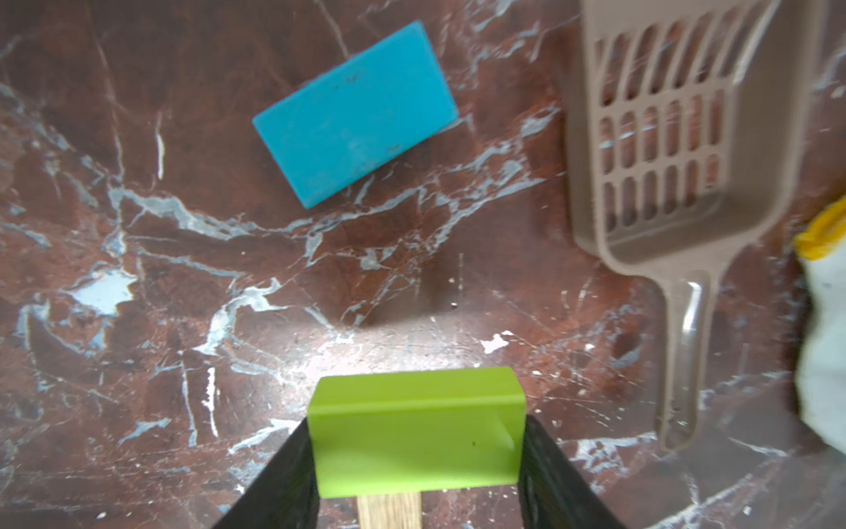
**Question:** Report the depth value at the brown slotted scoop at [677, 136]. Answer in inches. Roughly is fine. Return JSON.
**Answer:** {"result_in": 5}

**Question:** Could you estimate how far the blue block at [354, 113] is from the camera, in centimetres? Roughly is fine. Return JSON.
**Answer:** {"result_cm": 10}

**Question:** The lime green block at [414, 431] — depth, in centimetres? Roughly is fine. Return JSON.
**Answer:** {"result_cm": 8}

